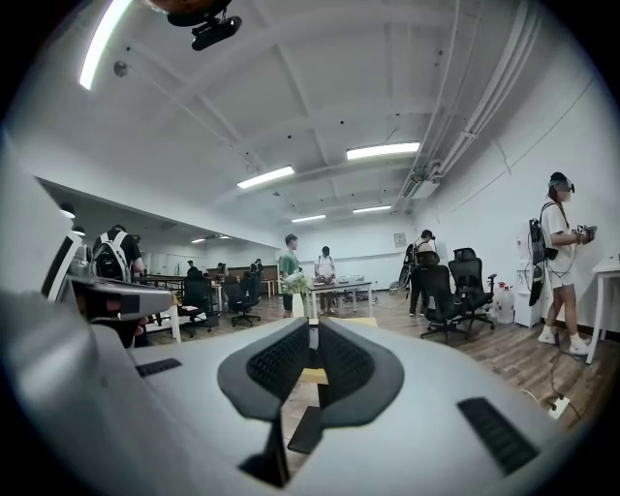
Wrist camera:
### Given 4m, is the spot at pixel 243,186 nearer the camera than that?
Yes

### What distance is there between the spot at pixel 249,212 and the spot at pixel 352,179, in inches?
138.9

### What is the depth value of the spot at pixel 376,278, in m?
5.690

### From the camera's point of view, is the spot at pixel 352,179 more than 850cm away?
No

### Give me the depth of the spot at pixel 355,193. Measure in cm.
475.3

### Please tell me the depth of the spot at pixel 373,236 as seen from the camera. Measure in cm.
579.8

